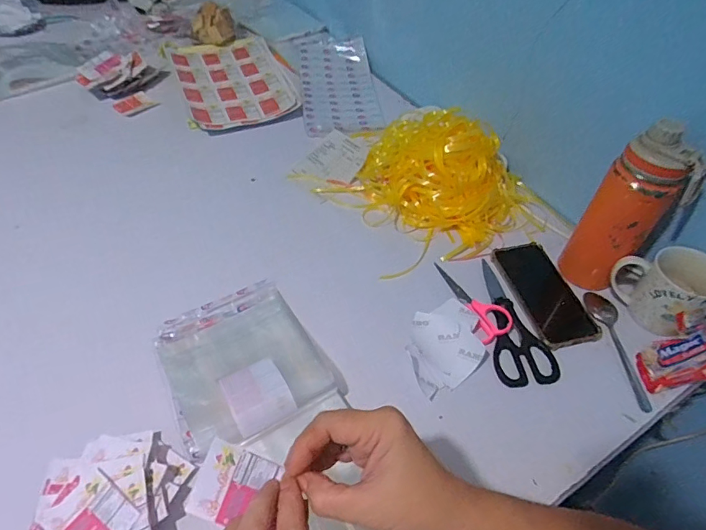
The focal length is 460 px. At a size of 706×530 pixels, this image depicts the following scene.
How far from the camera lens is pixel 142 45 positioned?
1044mm

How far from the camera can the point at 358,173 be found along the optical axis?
0.771 metres

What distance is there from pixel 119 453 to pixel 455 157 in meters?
0.582

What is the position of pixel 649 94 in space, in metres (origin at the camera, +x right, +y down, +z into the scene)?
(0.342, -0.197, 0.531)

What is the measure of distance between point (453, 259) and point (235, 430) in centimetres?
38.3

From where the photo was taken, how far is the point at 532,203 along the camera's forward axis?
2.463 ft

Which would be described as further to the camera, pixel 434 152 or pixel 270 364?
pixel 434 152

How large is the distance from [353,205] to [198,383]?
0.377m

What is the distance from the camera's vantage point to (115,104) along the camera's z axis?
2.931ft

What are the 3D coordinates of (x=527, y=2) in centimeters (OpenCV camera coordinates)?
(26.0, -39.1, 68.3)

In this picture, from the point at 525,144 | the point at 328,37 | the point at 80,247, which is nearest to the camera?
the point at 80,247

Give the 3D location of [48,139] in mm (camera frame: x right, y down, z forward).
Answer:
(-553, -228, 820)

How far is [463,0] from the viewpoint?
2.588 feet

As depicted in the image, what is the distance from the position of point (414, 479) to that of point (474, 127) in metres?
0.549

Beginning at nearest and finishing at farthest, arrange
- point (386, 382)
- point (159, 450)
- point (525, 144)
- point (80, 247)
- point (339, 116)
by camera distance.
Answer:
point (159, 450)
point (386, 382)
point (80, 247)
point (525, 144)
point (339, 116)

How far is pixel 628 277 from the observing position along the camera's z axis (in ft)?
2.175

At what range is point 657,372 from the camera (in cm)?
55.2

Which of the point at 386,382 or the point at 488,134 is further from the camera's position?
the point at 488,134

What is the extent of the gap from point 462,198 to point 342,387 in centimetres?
34.1

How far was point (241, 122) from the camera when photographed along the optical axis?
860 mm

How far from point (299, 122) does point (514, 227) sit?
0.443m

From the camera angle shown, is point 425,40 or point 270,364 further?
point 425,40

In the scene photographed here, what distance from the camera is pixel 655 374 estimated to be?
552 millimetres
